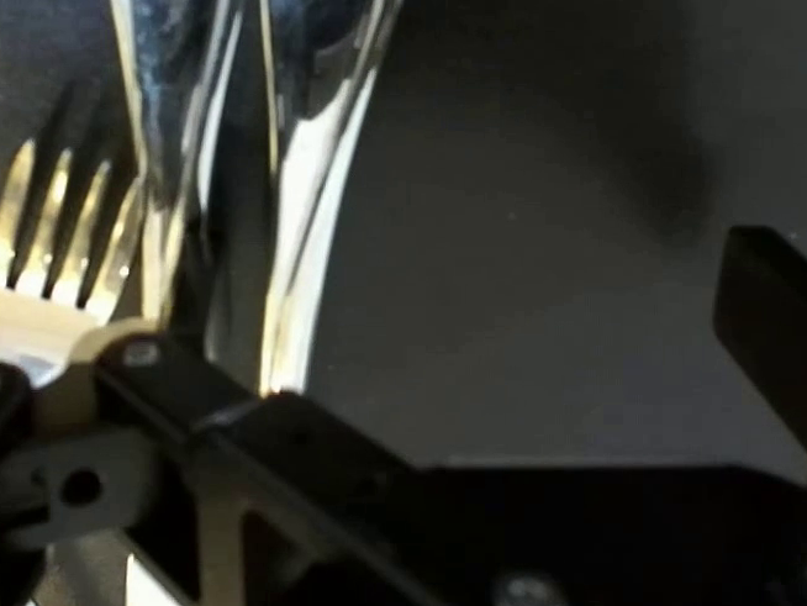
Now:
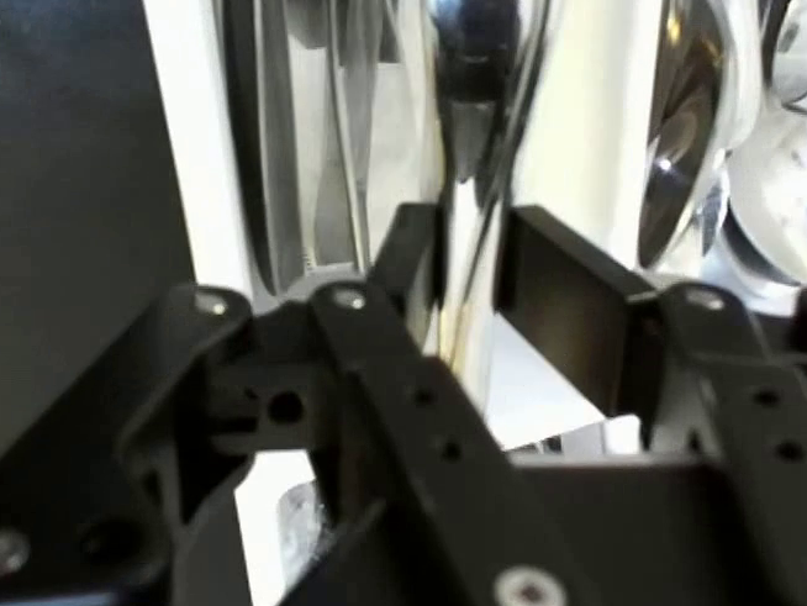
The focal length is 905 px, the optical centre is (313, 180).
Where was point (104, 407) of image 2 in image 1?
on the gripper
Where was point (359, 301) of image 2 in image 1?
on the gripper
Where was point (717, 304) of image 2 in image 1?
on the gripper
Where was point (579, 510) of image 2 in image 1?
on the gripper
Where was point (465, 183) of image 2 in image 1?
moved
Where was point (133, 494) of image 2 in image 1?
on the gripper
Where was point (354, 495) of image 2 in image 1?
on the gripper
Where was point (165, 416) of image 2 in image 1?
on the gripper
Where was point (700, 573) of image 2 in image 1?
on the gripper
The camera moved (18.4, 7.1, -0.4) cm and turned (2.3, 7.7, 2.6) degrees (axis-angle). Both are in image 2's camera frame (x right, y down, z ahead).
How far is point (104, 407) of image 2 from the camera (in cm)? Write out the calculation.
Match in image 1: it moves with the camera, so can't triangulate
Depth ≈ 10.2 cm
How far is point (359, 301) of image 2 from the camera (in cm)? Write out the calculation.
Match in image 1: it moves with the camera, so can't triangulate
Depth ≈ 12.1 cm
